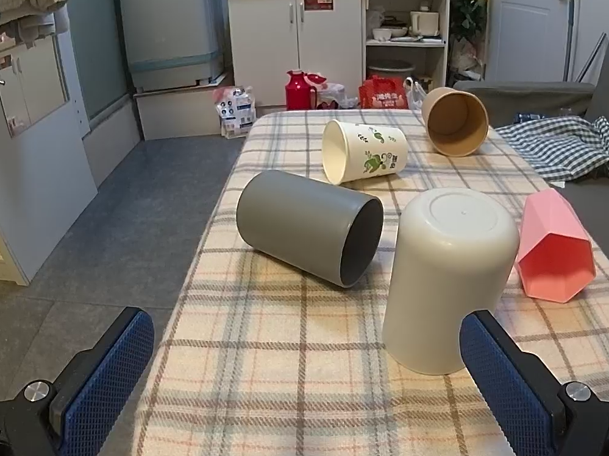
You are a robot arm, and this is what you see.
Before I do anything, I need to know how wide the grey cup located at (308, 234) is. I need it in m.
~0.068 metres
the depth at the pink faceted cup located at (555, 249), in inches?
~9.3 inches
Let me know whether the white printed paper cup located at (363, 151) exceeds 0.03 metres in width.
yes
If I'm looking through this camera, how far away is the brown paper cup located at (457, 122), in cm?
~51.5 centimetres
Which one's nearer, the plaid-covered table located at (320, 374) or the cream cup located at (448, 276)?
the cream cup
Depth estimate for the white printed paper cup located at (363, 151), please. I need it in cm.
~38.8 centimetres
